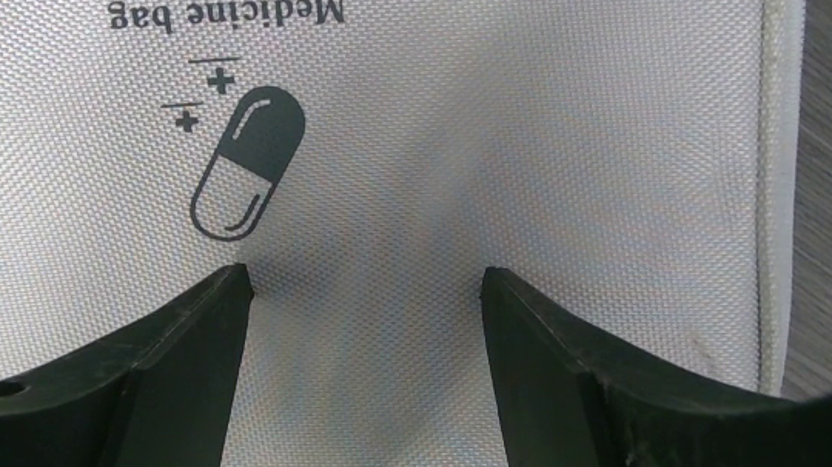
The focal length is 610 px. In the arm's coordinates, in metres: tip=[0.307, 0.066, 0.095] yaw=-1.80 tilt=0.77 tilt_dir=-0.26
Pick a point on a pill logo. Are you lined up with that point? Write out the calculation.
Pill logo: at (259, 142)
Where the gripper would land if it went straight down: (363, 277)
Error right in the picture ≈ -0.024 m
Error up in the picture ≈ 0.034 m
Picture right, in the arm's axes = (cos(yaw), sin(yaw)) = (cos(-1.80), sin(-1.80)) = (-0.227, -0.974)
Picture up, in the arm's axes = (-sin(yaw), cos(yaw)) = (0.974, -0.227)
Move = error right * picture right + error up * picture up = -0.024 * (-0.227, -0.974) + 0.034 * (0.974, -0.227) = (0.039, 0.016) m
New position = tip + move = (0.307, 0.066) + (0.039, 0.016) = (0.346, 0.082) m
Distance to move = sqrt(0.039^2 + 0.016^2) = 0.042 m
Lined up (within 0.02 m)? 0.042 >= 0.02, so no
